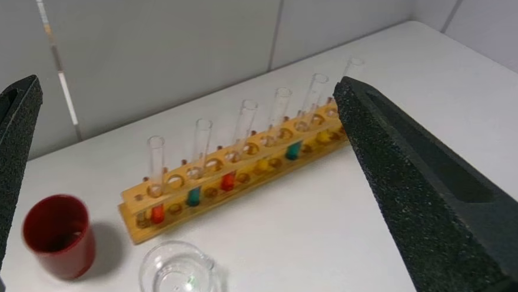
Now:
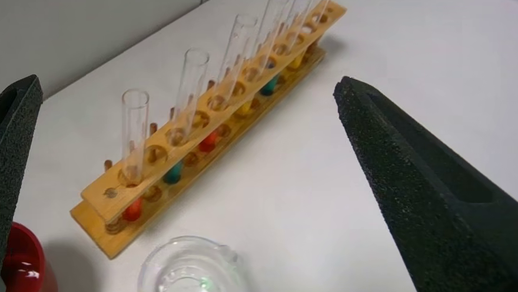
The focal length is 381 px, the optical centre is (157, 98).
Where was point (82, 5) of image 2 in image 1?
[163, 62]
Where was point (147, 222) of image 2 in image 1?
[166, 227]
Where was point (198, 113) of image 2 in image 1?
[213, 160]
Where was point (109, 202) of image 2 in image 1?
[136, 203]
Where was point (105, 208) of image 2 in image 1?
[132, 206]
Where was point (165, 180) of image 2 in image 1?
[187, 202]
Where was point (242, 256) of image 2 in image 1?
[224, 270]
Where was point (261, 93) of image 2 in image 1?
[283, 155]
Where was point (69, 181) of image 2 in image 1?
[124, 185]
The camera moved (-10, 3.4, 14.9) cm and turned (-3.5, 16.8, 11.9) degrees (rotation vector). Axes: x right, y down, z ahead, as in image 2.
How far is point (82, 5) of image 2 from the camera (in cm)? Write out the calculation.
Same point in image 1: (163, 62)
Lens distortion: small
With the camera's turn undone = (163, 62) rotated by (3.5, -16.8, -11.9) degrees = (38, 48)
Shift in x = 38 - 82 = -44 px
Pixels from centre = 38 - 157 = -119 px
Depth = (focal length * move right - pixels from centre * move ahead) / shift = (381 * (-10) - (-119) * 14.9) / (-44) = (-3810 - (-1773.1)) / (-44) = -2036.9 / (-44) = 46.3 cm
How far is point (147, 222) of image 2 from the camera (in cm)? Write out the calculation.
Same point in image 1: (166, 227)
Lens distortion: small
With the camera's turn undone = (166, 227) rotated by (3.5, -16.8, -11.9) degrees = (78, 212)
Shift in x = 78 - 147 = -69 px
Pixels from centre = 78 - 157 = -79 px
Depth = (focal length * move right - pixels from centre * move ahead) / shift = (381 * (-10) - (-79) * 14.9) / (-69) = (-3810 - (-1177.1)) / (-69) = -2632.9 / (-69) = 38.2 cm
